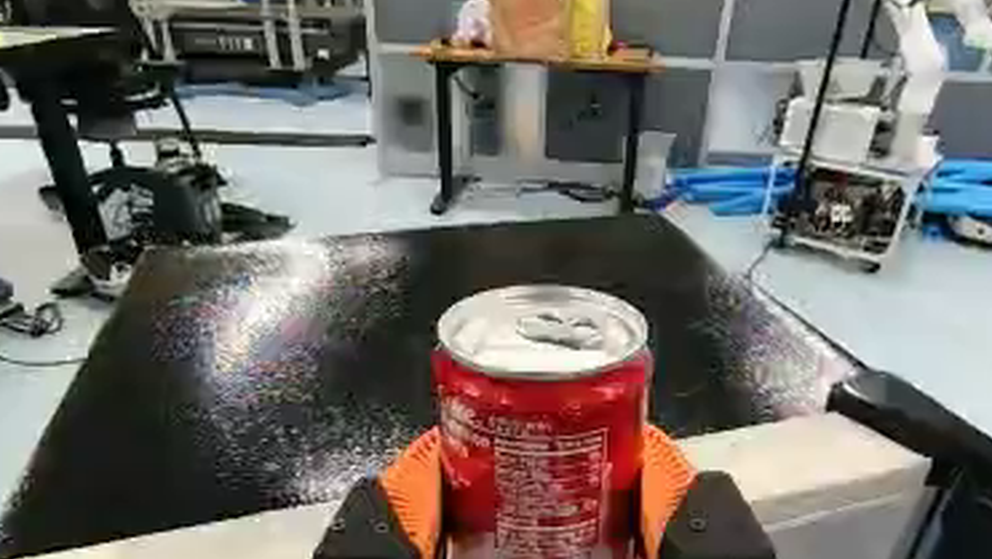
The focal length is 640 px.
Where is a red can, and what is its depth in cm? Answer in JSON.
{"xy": [544, 370], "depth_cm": 14.4}
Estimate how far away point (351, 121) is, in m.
4.72
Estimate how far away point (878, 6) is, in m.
2.68
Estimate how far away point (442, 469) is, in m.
0.17
